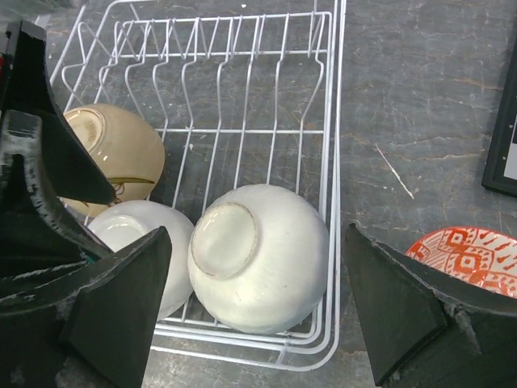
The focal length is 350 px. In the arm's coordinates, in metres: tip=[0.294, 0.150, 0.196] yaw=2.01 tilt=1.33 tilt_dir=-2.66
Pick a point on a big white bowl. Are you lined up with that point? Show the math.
Big white bowl: pixel (258, 246)
Where the gripper would land if it went straight down: (279, 278)
Offset right in the picture ≈ -0.011 m
Offset up in the picture ≈ 0.019 m
Picture right, in the arm's axes = (cos(yaw), sin(yaw)) = (cos(2.01), sin(2.01)) = (-0.425, 0.905)
Picture up, in the arm's axes = (-sin(yaw), cos(yaw)) = (-0.905, -0.425)
Move = offset right × picture right + offset up × picture up = -0.011 × (-0.425, 0.905) + 0.019 × (-0.905, -0.425) = (-0.013, -0.018) m
Goal = tip + move = (0.294, 0.150) + (-0.013, -0.018) = (0.281, 0.132) m
Distance to move = √((-0.013)² + (-0.018)²) = 0.022 m
Lined up (within 0.02 m)? 0.022 ≥ 0.02, so no
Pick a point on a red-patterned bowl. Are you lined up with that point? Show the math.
Red-patterned bowl: pixel (475, 254)
Where the gripper would land if it went straight down: (279, 278)
Offset right in the picture ≈ 0.146 m
Offset up in the picture ≈ 0.024 m
Picture right, in the arm's axes = (cos(yaw), sin(yaw)) = (cos(2.01), sin(2.01)) = (-0.425, 0.905)
Picture up, in the arm's axes = (-sin(yaw), cos(yaw)) = (-0.905, -0.425)
Move = offset right × picture right + offset up × picture up = 0.146 × (-0.425, 0.905) + 0.024 × (-0.905, -0.425) = (-0.084, 0.122) m
Goal = tip + move = (0.294, 0.150) + (-0.084, 0.122) = (0.210, 0.272) m
Distance to move = √((-0.084)² + 0.122²) = 0.148 m
Lined up (within 0.02 m)? 0.148 ≥ 0.02, so no
